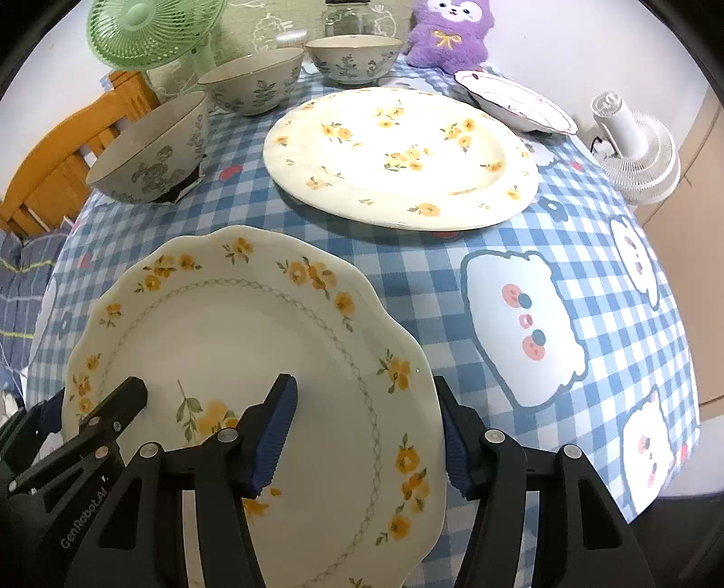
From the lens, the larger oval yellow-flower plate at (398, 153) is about twenty centimetres away.
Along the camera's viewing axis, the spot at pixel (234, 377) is thirteen centimetres out.
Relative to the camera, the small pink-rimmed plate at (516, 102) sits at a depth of twenty-eight centimetres.
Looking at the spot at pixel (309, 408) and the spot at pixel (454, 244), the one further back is the spot at pixel (454, 244).
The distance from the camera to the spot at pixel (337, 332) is twelve centimetres.
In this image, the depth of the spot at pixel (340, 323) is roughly twelve centimetres.
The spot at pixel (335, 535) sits nine centimetres from the camera.
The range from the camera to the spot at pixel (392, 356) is eleven centimetres.
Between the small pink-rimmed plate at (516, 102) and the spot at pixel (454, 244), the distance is thirty-four centimetres.
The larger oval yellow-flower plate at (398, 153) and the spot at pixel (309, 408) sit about twenty centimetres from each other.
